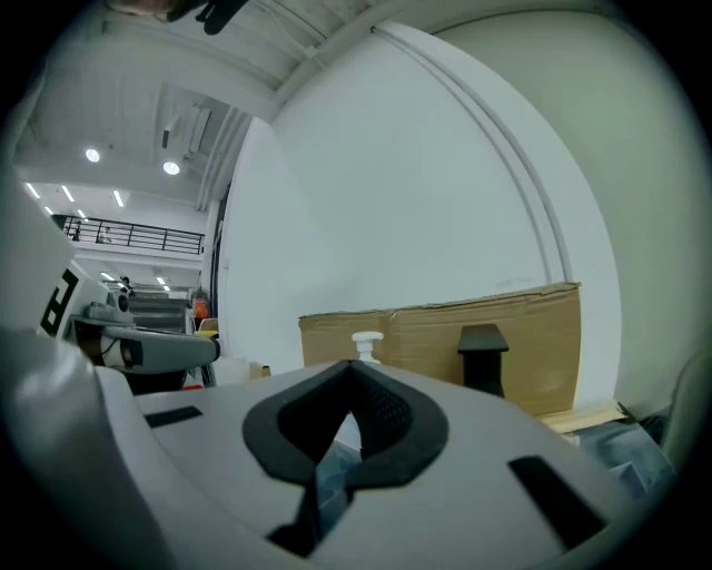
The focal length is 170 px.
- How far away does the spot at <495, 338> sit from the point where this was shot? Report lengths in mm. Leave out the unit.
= 125
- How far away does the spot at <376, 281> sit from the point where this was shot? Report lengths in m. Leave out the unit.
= 0.363
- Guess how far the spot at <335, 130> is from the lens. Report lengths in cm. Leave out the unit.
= 51.6
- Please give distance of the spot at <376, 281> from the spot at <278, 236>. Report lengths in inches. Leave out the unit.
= 21.0
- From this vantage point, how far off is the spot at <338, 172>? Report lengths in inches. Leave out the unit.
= 18.8
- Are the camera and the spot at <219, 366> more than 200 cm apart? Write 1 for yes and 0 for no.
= 0
